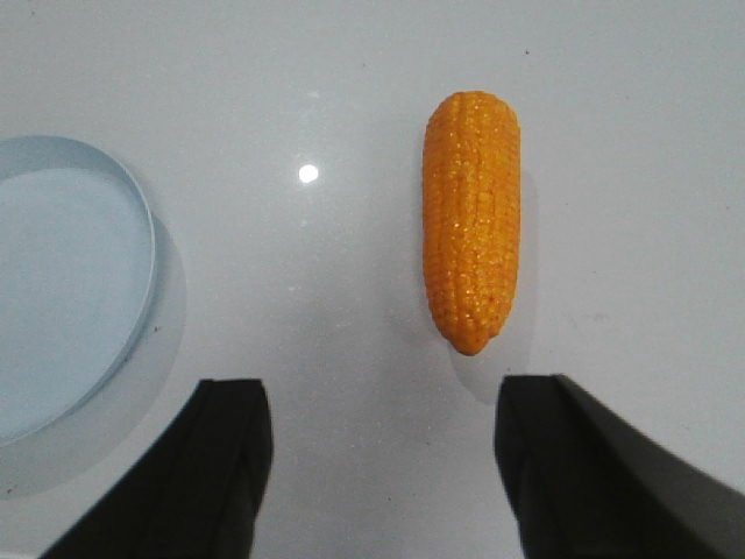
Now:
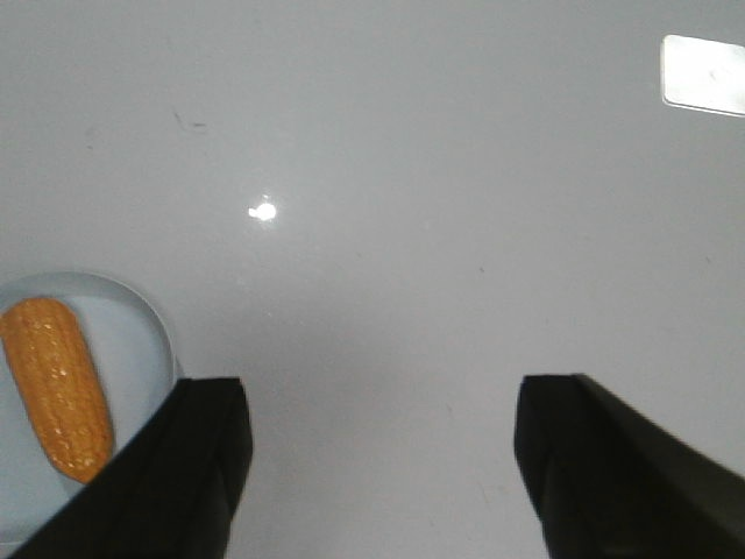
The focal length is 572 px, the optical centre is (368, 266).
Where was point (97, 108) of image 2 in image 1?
out of view
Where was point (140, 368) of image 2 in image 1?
[114, 234]
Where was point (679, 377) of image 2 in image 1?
out of view
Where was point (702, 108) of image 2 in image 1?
out of view
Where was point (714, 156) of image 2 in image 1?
out of view
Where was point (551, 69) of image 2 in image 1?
out of view
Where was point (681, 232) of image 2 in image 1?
out of view
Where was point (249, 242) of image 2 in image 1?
[226, 72]
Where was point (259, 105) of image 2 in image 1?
out of view
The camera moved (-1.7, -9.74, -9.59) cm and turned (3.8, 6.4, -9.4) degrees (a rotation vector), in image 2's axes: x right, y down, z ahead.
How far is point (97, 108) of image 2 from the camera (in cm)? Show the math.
Same point in image 1: out of view, so can't triangulate
Estimated depth: about 51.4 cm
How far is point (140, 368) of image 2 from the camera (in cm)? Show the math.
Same point in image 1: (114, 234)
Lens distortion: small
Corrected for the turn = (114, 234) rotated by (-3.8, -6.4, 9.4) degrees = (41, 222)
Shift in y = 222 - 368 = -146 px
Pixels from centre = 222 - 266 = -44 px
Depth = (focal length * move down - pixels from centre * move ahead) / shift = (572 * (-9.74) - (-44) * (-9.59)) / (-146) = (-5571.28 - 421.96) / (-146) = -5993.24 / (-146) = 41.0 cm
